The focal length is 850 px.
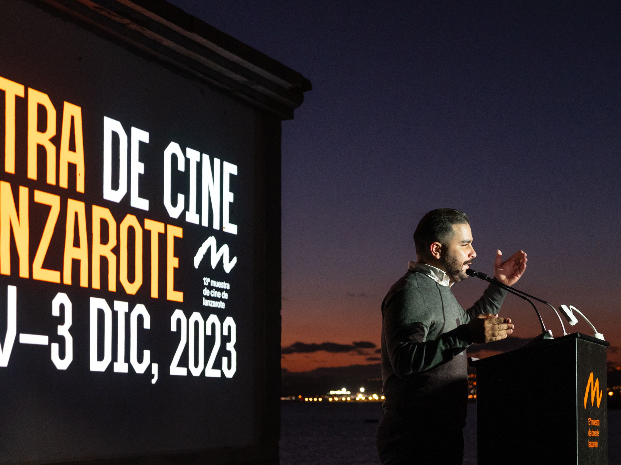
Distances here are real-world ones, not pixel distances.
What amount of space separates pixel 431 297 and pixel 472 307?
22.1 inches

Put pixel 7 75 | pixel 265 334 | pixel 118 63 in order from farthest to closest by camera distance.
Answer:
pixel 265 334 → pixel 118 63 → pixel 7 75

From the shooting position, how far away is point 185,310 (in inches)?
162

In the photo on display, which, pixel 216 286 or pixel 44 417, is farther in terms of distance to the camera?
pixel 216 286

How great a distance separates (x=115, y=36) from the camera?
12.8ft

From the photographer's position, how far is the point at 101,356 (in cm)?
361

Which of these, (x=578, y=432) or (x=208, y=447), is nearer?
(x=578, y=432)

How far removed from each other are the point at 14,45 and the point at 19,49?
0.09 feet

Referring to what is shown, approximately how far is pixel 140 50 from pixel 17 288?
138 centimetres

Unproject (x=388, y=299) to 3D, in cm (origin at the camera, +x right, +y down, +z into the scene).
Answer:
(26, 23, 285)

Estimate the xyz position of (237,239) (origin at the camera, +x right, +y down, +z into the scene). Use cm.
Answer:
(-39, 4, 457)

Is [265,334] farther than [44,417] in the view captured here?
Yes

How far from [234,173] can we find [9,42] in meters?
1.50

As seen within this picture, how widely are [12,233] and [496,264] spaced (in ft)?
6.22

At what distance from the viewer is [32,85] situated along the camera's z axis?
11.2 feet

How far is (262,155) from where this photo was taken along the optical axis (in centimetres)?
480

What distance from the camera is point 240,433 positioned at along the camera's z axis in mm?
4480

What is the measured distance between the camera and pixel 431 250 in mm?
2911

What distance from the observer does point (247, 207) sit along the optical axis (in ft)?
15.3

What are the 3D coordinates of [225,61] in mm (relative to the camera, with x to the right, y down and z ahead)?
(-450, -904, 4479)

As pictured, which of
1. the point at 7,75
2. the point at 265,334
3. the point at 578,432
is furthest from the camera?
the point at 265,334

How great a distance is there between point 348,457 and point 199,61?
6103 centimetres

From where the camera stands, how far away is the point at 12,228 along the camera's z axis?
127 inches
